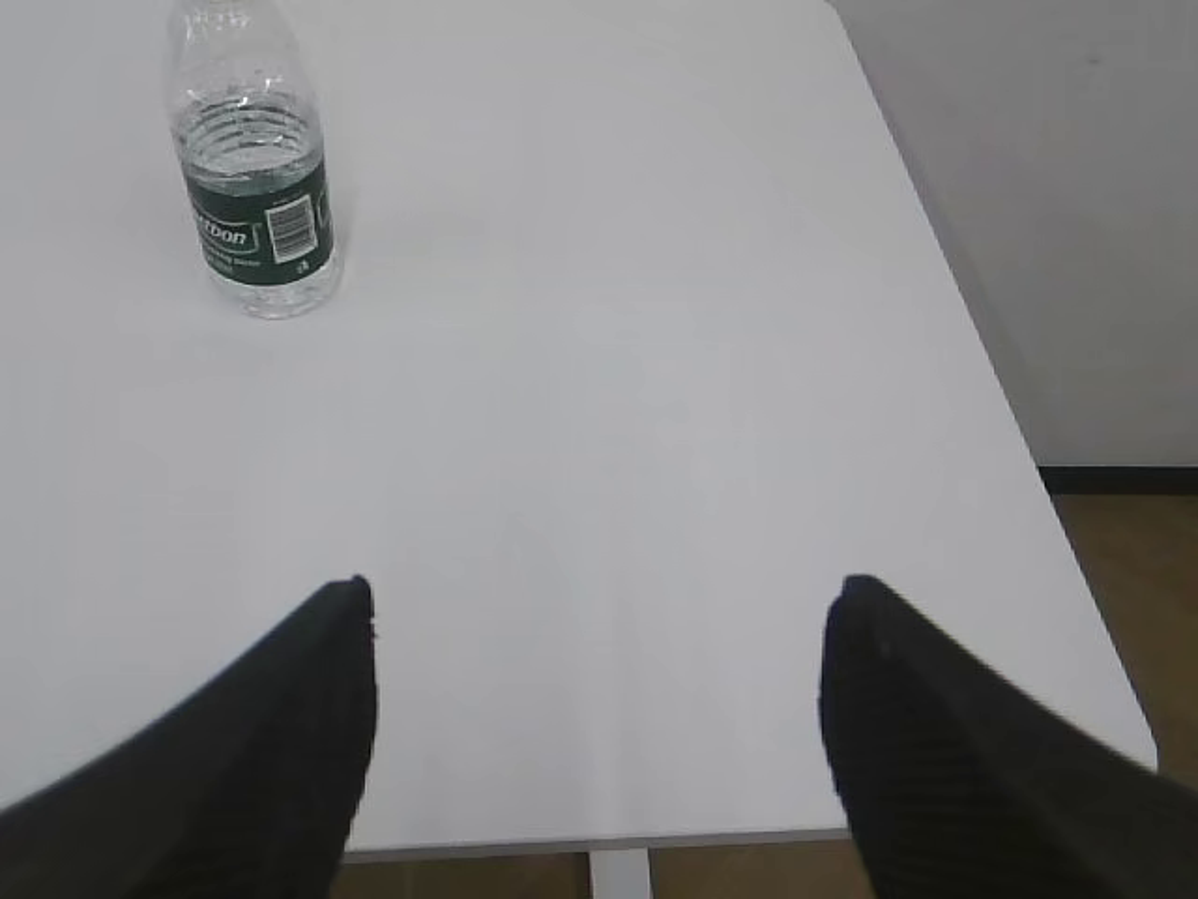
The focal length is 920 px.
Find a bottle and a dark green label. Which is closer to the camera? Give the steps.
Bottle: at (238, 88), depth ≈ 35.5 cm
Dark green label: at (264, 238), depth ≈ 39.4 cm
Compare the depths: 35.5 < 39.4
Closer: bottle
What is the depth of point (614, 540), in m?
0.385
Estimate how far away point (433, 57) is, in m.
0.586
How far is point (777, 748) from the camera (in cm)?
33.8
